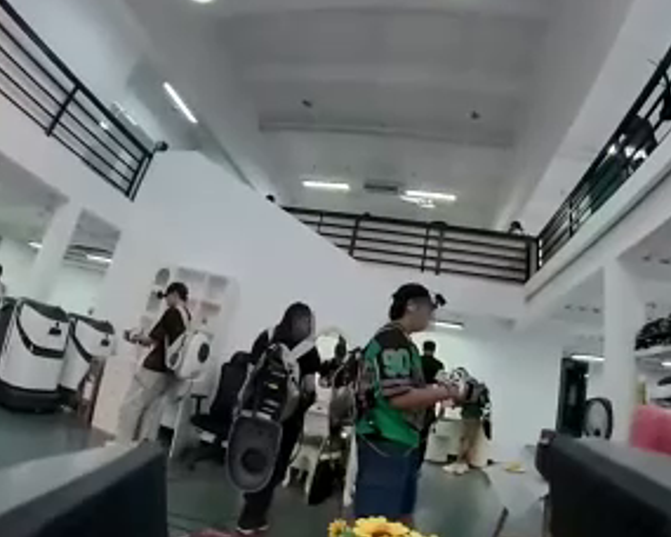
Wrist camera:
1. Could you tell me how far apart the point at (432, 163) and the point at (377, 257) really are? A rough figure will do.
259 centimetres
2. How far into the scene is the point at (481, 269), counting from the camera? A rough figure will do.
526 centimetres
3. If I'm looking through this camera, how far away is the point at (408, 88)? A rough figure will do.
543 centimetres
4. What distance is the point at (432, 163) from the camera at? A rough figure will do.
673 centimetres
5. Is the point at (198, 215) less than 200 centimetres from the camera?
no
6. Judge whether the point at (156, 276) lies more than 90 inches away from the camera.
yes
